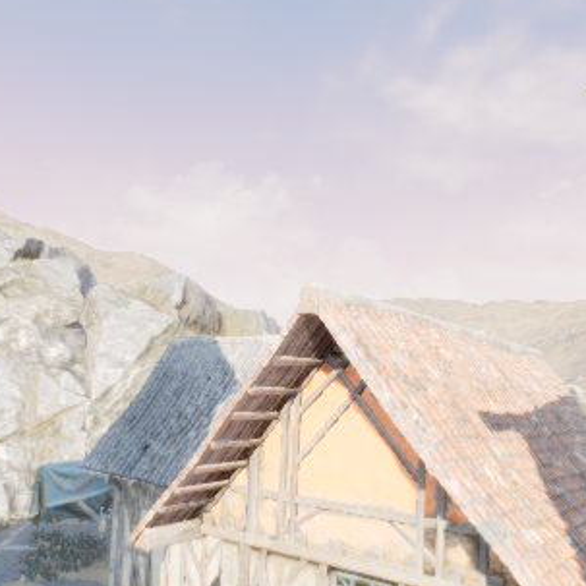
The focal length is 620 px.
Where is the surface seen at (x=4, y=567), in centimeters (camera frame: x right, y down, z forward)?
(-808, 772, 1617)

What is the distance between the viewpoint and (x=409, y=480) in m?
6.54

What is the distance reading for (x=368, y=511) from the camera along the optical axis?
669 centimetres

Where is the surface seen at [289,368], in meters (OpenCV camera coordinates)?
(-0.07, 0.89, 6.98)

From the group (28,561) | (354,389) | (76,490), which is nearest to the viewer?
(354,389)

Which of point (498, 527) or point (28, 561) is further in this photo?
point (28, 561)

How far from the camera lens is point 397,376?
20.8ft

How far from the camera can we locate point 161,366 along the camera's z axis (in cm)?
1463

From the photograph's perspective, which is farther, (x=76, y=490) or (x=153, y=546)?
(x=76, y=490)

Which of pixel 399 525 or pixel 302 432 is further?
pixel 302 432

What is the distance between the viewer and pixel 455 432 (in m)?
6.36

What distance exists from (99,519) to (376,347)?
380 inches

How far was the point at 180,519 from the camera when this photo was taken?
25.4ft

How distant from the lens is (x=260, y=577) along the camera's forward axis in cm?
757

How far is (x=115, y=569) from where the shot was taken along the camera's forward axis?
12.4 m

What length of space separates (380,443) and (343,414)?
56 cm

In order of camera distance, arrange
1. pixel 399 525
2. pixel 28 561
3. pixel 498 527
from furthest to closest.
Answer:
pixel 28 561, pixel 399 525, pixel 498 527

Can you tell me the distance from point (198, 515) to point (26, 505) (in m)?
27.2

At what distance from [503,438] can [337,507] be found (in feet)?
7.56

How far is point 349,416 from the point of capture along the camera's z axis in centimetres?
707

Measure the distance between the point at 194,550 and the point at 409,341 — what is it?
6551 mm

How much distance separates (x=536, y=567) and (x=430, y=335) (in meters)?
3.72

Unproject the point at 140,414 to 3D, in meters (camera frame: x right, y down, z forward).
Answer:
(-3.45, 2.78, 13.44)
